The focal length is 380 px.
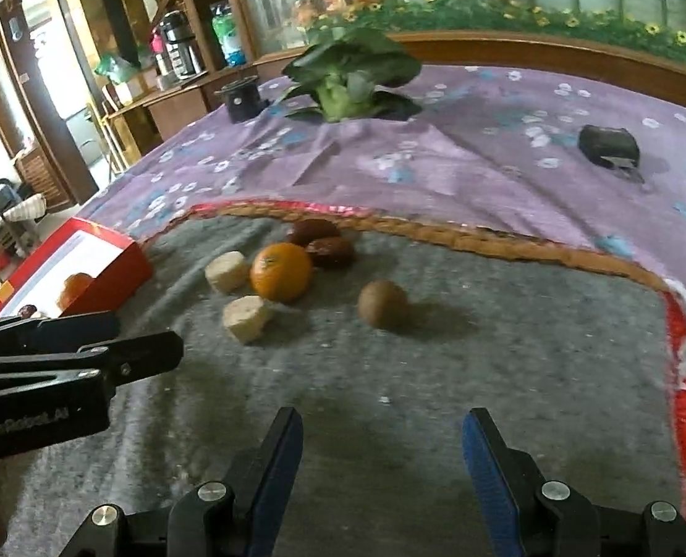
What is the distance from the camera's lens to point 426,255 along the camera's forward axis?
0.213 meters

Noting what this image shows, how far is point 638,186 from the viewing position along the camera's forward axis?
0.233m

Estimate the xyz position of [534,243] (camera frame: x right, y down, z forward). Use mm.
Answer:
(106, -22, 194)

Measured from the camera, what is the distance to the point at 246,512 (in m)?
0.066

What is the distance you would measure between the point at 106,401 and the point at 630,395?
20.1 cm

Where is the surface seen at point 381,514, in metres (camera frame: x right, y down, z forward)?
(0.013, 0.087, 0.121)

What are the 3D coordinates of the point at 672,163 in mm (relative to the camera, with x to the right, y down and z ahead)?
(308, -124, 252)

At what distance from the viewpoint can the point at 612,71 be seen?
0.818 meters

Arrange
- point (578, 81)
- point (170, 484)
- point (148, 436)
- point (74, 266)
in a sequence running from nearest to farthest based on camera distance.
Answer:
point (170, 484) < point (148, 436) < point (74, 266) < point (578, 81)

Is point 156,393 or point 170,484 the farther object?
point 156,393

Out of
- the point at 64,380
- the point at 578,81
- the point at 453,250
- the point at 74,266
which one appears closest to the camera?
the point at 64,380

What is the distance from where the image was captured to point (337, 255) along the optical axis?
21.6 cm

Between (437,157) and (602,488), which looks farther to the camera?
(437,157)

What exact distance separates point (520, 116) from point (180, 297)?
0.380m

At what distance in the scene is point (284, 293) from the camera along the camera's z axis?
0.672 feet

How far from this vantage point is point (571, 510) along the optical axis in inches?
2.20

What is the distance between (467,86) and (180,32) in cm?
173.8

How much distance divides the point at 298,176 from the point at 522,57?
40.71 inches

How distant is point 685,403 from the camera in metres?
0.109

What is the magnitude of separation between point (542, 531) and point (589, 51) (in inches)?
49.88

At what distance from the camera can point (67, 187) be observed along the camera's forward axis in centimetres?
302.8

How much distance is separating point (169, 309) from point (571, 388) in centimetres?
23.6

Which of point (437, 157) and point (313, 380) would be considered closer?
point (313, 380)
